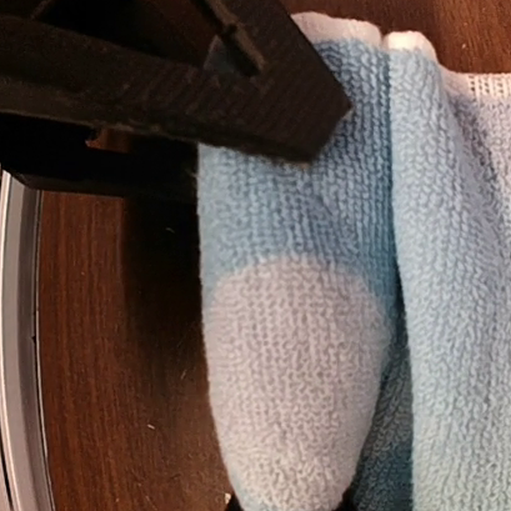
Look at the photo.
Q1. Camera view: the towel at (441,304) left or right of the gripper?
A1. right

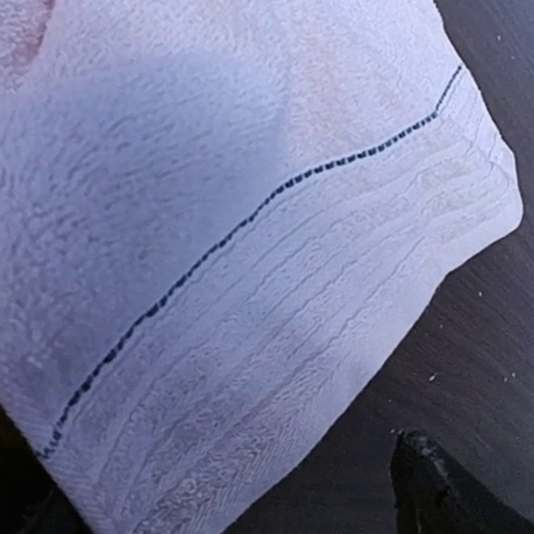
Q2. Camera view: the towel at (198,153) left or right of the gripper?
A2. left

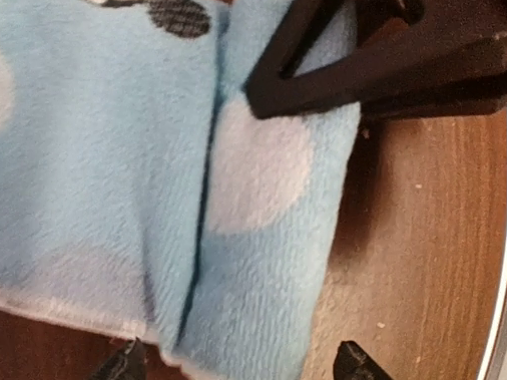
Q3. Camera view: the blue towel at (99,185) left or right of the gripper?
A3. left

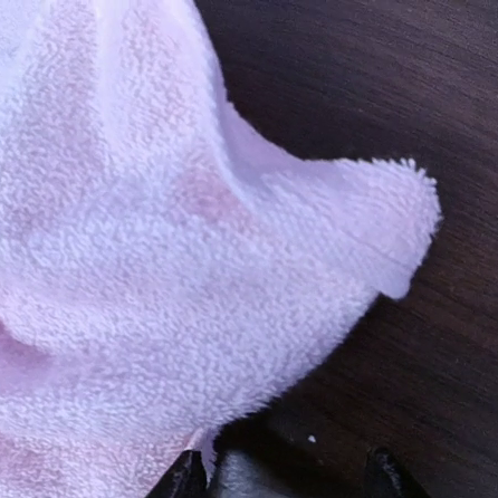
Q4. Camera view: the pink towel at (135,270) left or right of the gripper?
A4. left

